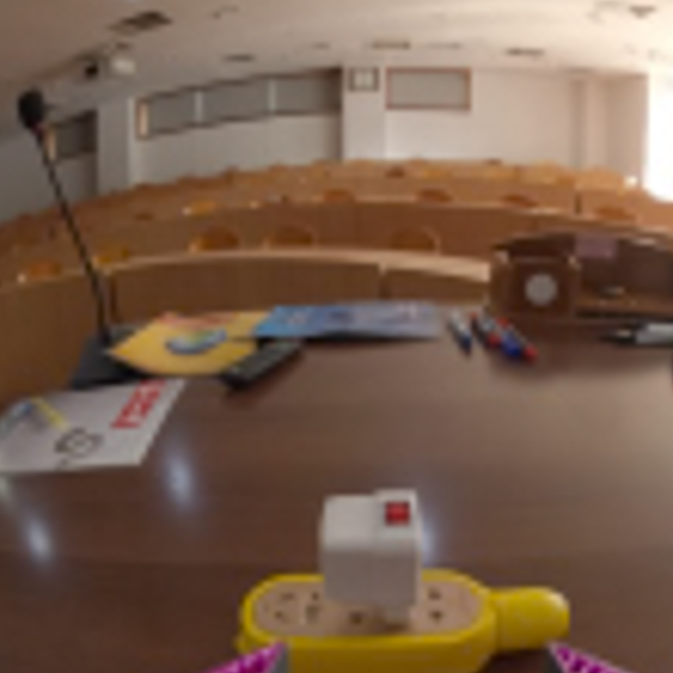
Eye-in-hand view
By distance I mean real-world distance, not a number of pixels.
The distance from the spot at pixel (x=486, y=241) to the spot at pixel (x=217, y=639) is 321.6 cm.
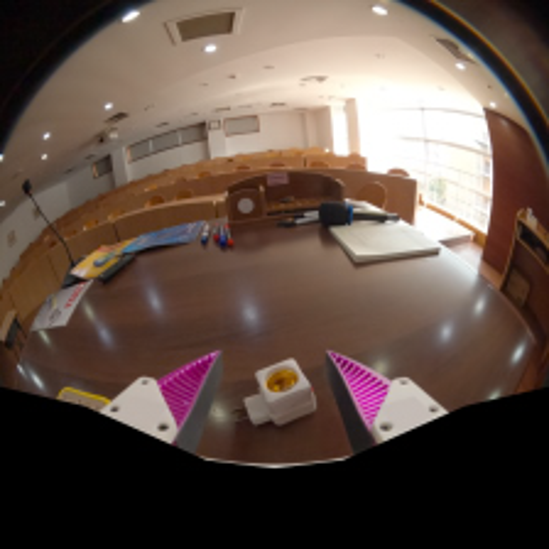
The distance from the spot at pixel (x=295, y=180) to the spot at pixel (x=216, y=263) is 46.2 cm.
